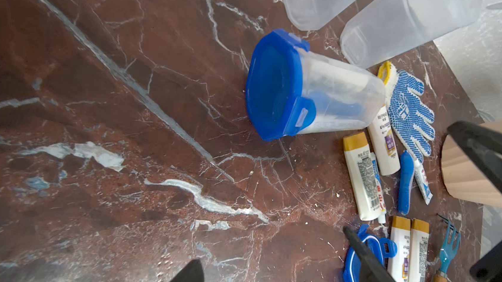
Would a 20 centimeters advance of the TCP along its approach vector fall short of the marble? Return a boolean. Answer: false
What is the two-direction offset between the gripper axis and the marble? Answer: 11.1 centimeters left, 2.7 centimeters up
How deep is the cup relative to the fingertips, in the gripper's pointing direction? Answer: 10.1 centimeters
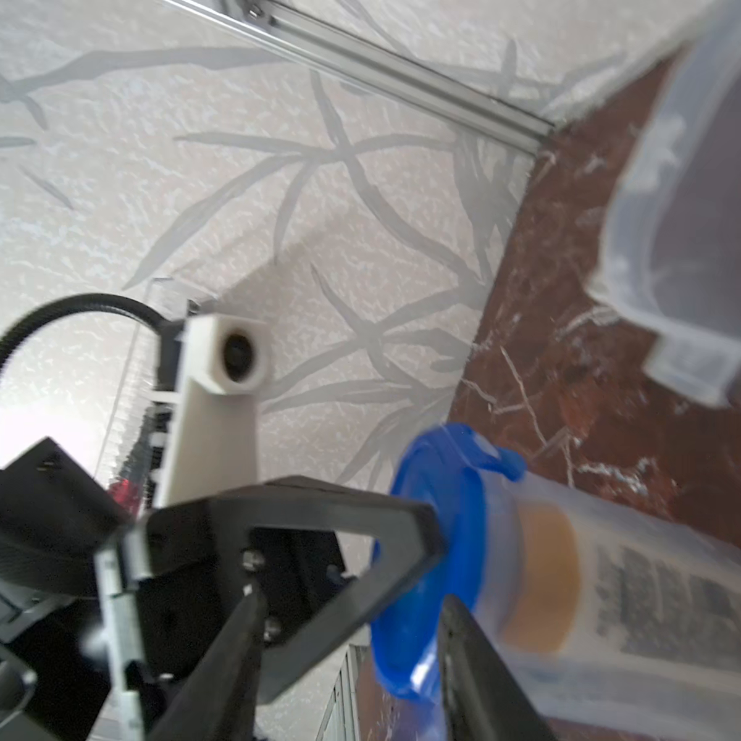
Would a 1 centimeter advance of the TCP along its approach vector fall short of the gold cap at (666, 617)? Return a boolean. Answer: true
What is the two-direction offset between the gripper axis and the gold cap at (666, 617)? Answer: 10.1 centimeters right, 3.6 centimeters down
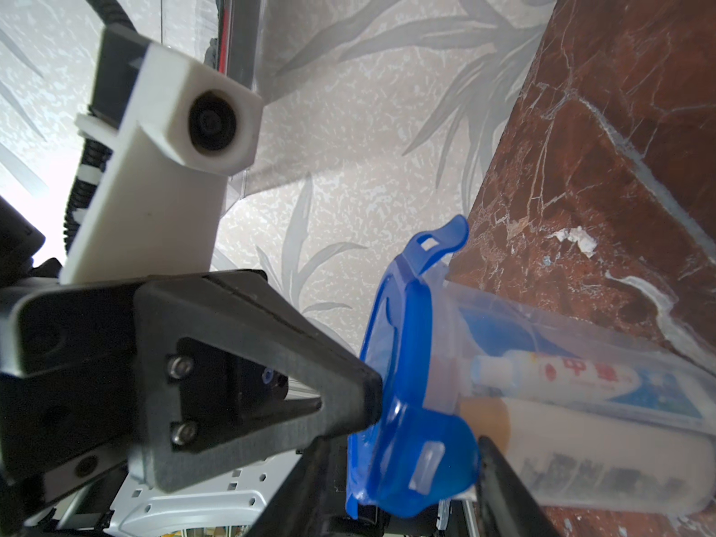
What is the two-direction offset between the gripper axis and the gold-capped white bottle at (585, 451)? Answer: 6.4 centimeters right, 1.0 centimeters down
